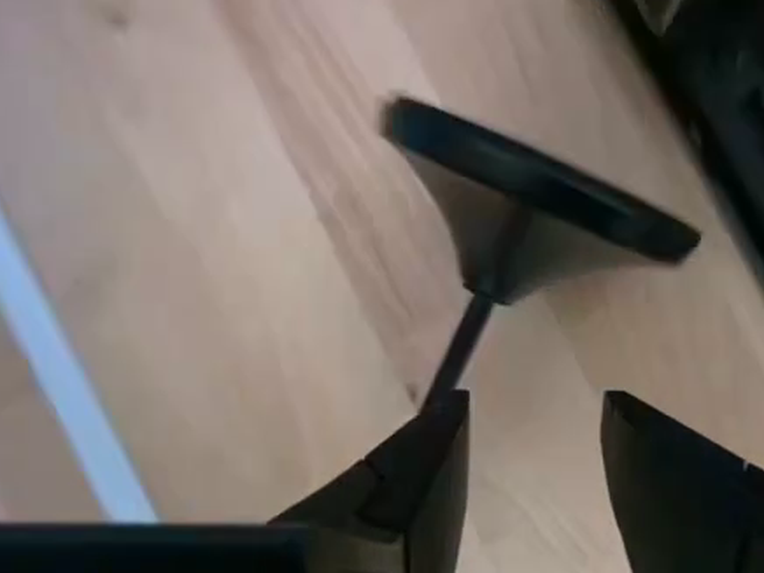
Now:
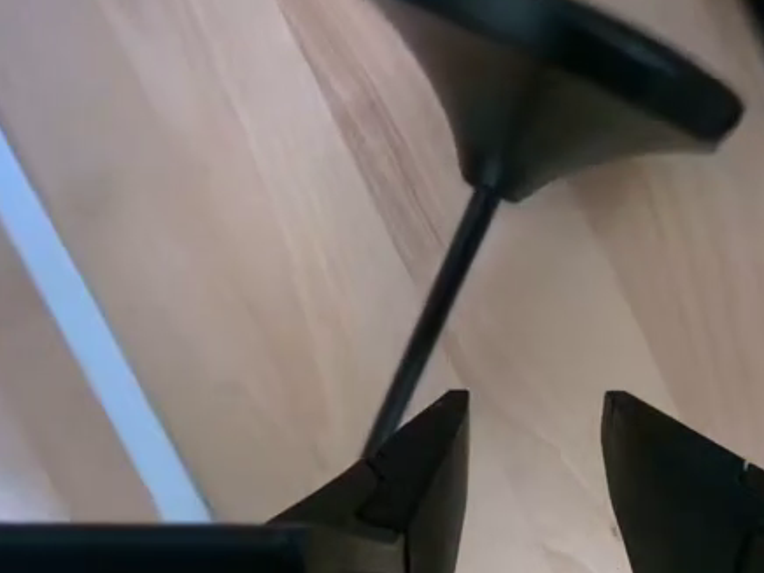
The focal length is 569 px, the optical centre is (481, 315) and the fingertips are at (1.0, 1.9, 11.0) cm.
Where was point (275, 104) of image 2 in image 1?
[264, 199]
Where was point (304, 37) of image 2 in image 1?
[288, 140]
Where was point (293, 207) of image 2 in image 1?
[278, 289]
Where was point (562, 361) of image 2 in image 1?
[530, 429]
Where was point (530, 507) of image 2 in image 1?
[502, 565]
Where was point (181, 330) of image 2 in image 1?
[170, 397]
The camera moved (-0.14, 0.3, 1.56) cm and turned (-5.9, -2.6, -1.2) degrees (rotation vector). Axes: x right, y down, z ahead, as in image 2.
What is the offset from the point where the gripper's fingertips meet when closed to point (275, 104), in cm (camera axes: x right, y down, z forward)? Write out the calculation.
In image 1: (264, 199)
Lens distortion: small, but the parallax is too slight for a reliable depth
Estimated depth: about 15.1 cm
Right of the camera = (x - centre x) * depth / focal length = (275 - 481) * 15.1 / 569 = -5.5 cm
Down from the camera = (y - centre y) * depth / focal length = (104 - 315) * 15.1 / 569 = -5.6 cm
Offset = (right, down, depth) - fingertips = (-5.5, -5.6, 15.1) - (1.0, 1.9, 11.0) = (-6.5, -7.5, 4.1) cm
Between the fingers? no
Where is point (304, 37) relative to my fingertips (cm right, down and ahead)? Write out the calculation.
In image 1: (288, 140)
Lens distortion: small
Without the rotation = (288, 140) rotated by (5.9, 2.6, 1.2) degrees = (314, 73)
Disparity in y = 73 - 37 = 36 px
Pixels from centre = 73 - 315 = -242 px
Depth = (focal length * move down - pixels from centre * move ahead) / disparity = (569 * 0.3 - (-242) * 1.56) / 36 = (170.7 - (-377.52)) / 36 = 548.22 / 36 = 15.2 cm
Right of the camera = (x - centre x) * depth / focal length = (304 - 481) * 15.2 / 569 = -4.7 cm
Down from the camera = (y - centre y) * depth / focal length = (37 - 315) * 15.2 / 569 = -7.4 cm
Offset = (right, down, depth) - fingertips = (-4.7, -7.4, 15.2) - (1.0, 1.9, 11.0) = (-5.7, -9.3, 4.2) cm
Between the fingers? no
